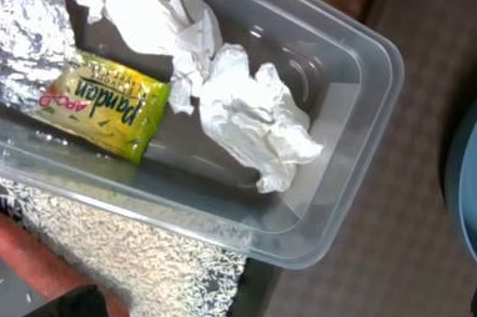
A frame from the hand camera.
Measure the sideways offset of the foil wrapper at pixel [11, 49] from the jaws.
Left: 16.4 cm.
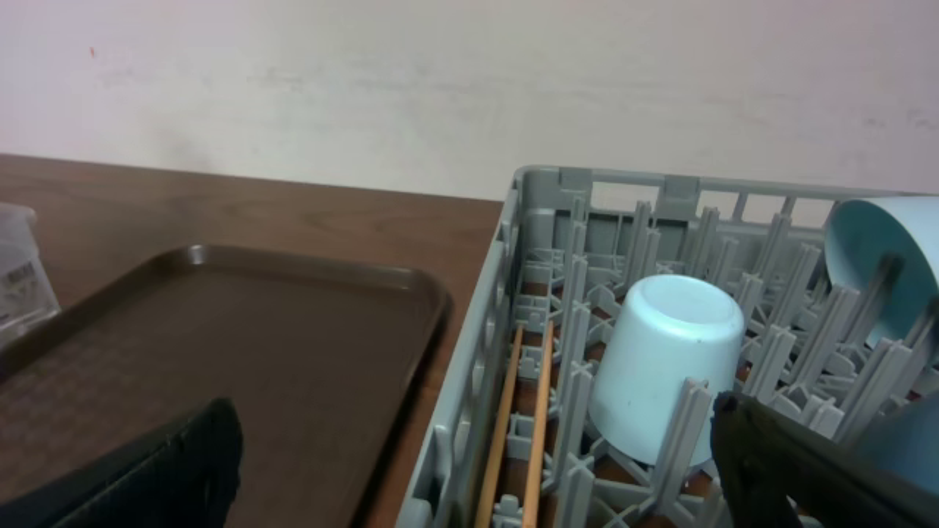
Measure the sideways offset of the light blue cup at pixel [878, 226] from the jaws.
Right: 28.7 cm.
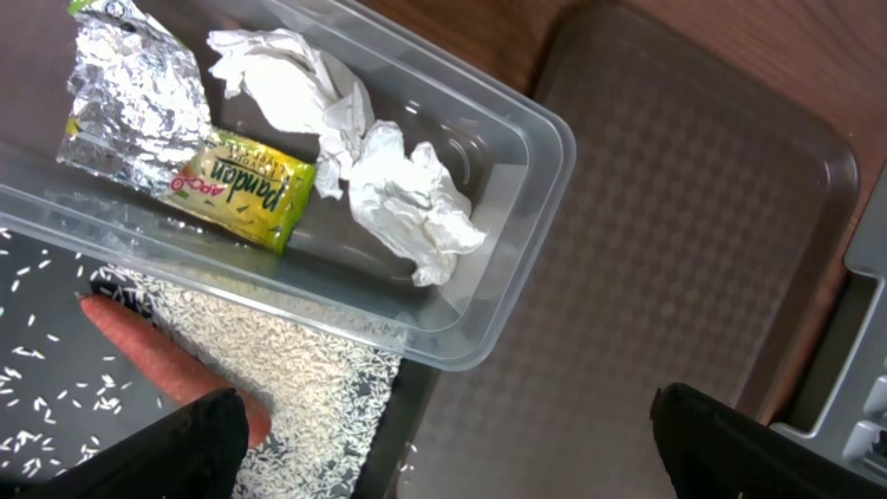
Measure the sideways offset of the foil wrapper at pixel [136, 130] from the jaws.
Left: 16.6 cm.
